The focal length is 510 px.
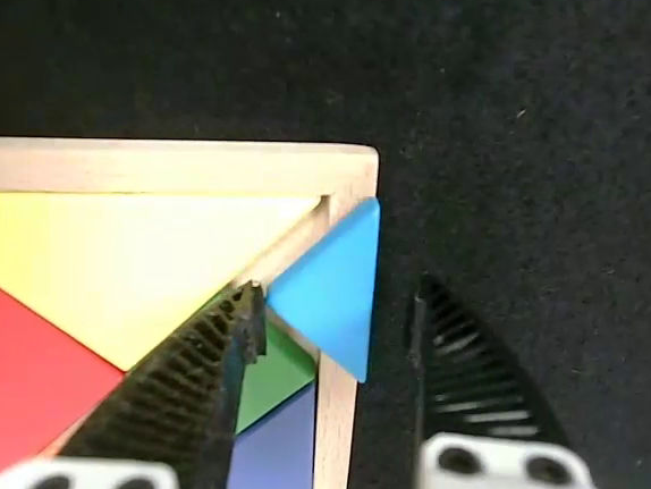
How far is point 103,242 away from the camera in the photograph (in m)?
0.126

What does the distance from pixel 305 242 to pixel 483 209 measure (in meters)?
0.047

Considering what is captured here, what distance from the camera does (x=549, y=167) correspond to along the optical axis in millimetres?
129

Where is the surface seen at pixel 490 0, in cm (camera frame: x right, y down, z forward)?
(3.6, -5.4, 11.2)

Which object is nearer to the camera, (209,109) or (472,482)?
(472,482)

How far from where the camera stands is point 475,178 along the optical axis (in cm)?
12.9

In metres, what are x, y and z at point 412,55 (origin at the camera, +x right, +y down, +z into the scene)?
(0.020, -0.043, 0.116)

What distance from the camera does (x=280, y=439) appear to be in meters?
0.148

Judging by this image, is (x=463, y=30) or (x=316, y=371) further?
(x=316, y=371)

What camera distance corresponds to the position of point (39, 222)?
12.3 centimetres

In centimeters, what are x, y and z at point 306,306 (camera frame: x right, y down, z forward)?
(-0.5, 1.6, 12.8)

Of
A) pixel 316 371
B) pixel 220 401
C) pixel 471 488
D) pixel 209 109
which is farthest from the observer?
pixel 316 371

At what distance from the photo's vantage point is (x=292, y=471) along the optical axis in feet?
0.506

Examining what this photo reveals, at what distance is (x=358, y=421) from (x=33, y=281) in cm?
9.9

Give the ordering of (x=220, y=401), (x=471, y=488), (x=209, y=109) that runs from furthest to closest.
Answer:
(x=209, y=109)
(x=220, y=401)
(x=471, y=488)

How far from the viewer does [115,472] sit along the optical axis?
0.250 ft

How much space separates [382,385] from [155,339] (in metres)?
0.066

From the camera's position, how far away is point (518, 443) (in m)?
0.082

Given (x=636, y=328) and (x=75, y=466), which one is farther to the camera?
(x=636, y=328)

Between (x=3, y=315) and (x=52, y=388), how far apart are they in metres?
0.024

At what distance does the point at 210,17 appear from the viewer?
110 millimetres

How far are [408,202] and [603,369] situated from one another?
82mm
